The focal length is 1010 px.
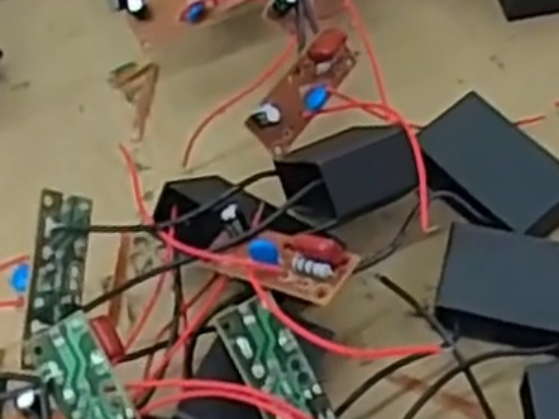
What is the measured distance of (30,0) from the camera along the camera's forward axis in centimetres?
37.3

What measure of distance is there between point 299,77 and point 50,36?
0.340 feet

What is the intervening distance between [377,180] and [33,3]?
0.546ft

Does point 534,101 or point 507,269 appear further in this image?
point 534,101

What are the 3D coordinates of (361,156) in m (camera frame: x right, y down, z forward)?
(0.022, -0.014, 0.270)

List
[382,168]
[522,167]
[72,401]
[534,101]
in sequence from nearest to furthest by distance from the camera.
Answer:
[72,401] < [382,168] < [522,167] < [534,101]

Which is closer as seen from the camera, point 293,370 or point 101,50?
point 293,370

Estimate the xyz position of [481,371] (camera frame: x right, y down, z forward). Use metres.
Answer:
(0.057, 0.046, 0.280)

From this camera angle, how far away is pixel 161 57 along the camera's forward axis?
1.155 ft

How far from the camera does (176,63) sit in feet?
1.159

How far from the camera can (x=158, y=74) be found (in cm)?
35.0

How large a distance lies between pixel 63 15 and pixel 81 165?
6.8 centimetres

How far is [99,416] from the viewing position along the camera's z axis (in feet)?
0.782

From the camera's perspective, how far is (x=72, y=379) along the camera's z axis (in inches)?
9.45

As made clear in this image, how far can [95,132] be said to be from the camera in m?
0.338

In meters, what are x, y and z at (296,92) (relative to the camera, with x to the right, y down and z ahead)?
(0.005, -0.036, 0.306)

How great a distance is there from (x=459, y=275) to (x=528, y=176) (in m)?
0.042

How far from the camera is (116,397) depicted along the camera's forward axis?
0.238 meters

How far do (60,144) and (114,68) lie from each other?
3.5 cm

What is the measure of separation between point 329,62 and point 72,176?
91mm

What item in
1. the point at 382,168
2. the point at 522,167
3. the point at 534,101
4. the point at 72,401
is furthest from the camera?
the point at 534,101

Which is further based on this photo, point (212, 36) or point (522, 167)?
point (212, 36)

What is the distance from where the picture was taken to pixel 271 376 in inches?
9.48
